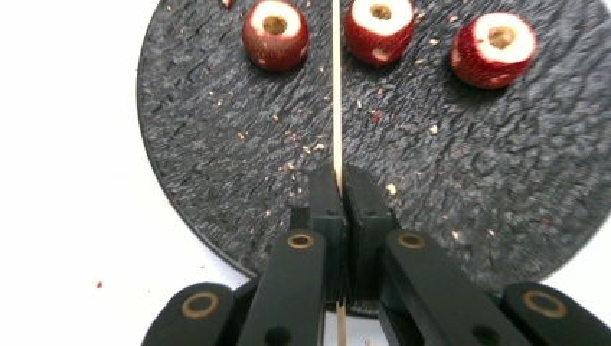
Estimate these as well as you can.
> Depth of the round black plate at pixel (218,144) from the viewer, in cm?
13.0 cm
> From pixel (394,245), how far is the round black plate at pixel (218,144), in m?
0.088 m
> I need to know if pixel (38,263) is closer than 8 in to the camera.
yes
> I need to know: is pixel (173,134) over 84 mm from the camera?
yes
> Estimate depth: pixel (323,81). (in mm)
147 mm
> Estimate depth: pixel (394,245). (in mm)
69 mm
